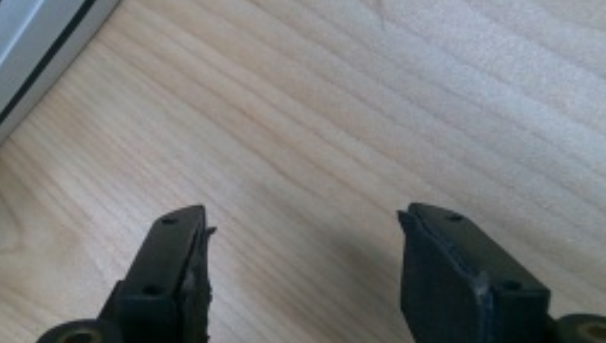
Tell me the distance from the camera to the surface at column 525, row 3.
[A] 84 millimetres [B] 129 millimetres
B

More than 60 millimetres between the camera and the surface at column 293, row 213?
[A] No [B] Yes
B

What distance is the surface at column 566, row 235 from the camera at?
[A] 125 millimetres [B] 69 millimetres
A

